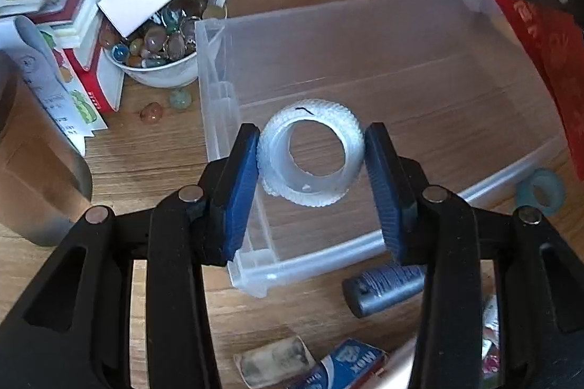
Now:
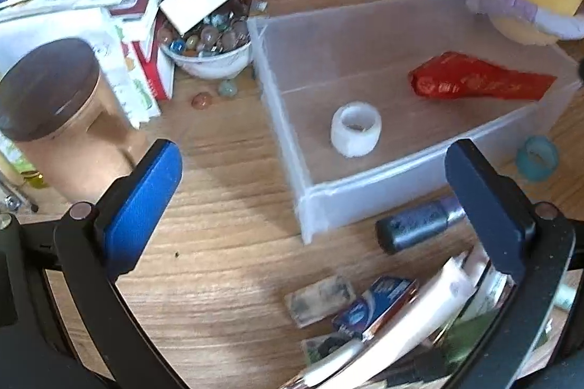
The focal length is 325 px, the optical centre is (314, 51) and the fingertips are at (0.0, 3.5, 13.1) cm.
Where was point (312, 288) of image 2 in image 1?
[264, 350]
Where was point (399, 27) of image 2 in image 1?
[382, 30]
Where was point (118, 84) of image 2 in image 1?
[52, 99]
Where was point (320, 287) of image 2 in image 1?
[273, 350]
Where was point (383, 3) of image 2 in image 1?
[360, 2]
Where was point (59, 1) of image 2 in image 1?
out of view
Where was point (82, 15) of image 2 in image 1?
[0, 25]
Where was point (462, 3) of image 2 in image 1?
[458, 1]
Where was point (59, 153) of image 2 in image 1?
out of view
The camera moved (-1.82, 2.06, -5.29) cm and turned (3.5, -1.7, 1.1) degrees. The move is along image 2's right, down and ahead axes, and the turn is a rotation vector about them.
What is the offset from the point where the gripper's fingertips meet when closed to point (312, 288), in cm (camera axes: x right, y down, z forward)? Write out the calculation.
Match in image 1: (264, 350)
Lens distortion: too large to triangulate
Estimated depth ≈ 15.7 cm
Right of the camera ≈ -0.1 cm
Down from the camera ≈ 14.2 cm
From the fingertips = (right, down, depth) − fingertips = (-0.1, 14.2, 15.7) − (0.0, 3.5, 13.1) = (-0.1, 10.7, 2.6) cm
Would the fingertips close on that exact spot? no
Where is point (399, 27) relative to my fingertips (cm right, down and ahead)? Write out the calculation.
Match in image 1: (382, 30)
Lens distortion: small
Corrected for the turn = (382, 30) rotated by (-3.5, 1.7, -1.1) degrees = (392, 48)
Shift in y = 48 − 27 = 21 px
Pixels from centre = 48 − 51 = -3 px
Depth = (focal length × move down − pixels from centre × move ahead) ÷ shift = (325 × 2.06 − (-3) × (-5.29)) ÷ 21 = (669.5 − 15.87) ÷ 21 = 653.63 ÷ 21 = 31.1 cm
Right of the camera ≈ 8.4 cm
Down from the camera ≈ -2.3 cm
From the fingertips = (right, down, depth) − fingertips = (8.4, -2.3, 31.1) − (0.0, 3.5, 13.1) = (8.4, -5.8, 18.0) cm
Would the fingertips close on that exact spot? no
